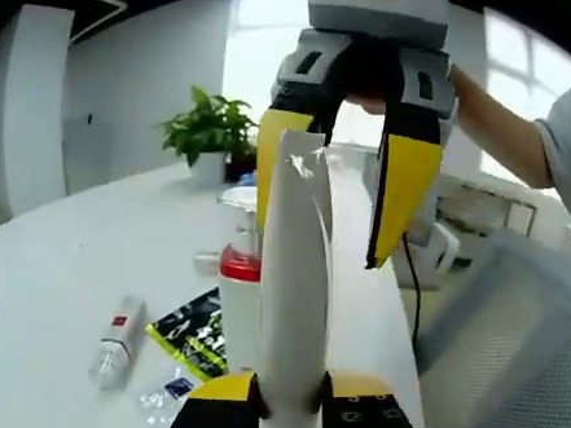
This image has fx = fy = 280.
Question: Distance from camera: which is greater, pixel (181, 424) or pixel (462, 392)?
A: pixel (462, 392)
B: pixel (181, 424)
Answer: A

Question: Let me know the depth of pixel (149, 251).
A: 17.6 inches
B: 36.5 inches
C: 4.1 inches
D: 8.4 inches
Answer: A

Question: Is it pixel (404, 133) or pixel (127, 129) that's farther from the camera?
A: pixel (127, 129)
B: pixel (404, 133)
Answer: A

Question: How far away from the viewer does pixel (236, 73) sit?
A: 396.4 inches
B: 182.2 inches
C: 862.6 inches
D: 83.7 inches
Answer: D

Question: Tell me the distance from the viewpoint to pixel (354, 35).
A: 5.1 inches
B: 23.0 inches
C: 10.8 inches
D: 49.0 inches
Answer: A

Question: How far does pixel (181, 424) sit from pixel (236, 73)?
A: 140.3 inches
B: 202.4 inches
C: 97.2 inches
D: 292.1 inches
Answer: C

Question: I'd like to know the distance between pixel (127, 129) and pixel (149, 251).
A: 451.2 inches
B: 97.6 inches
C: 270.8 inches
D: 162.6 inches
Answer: B

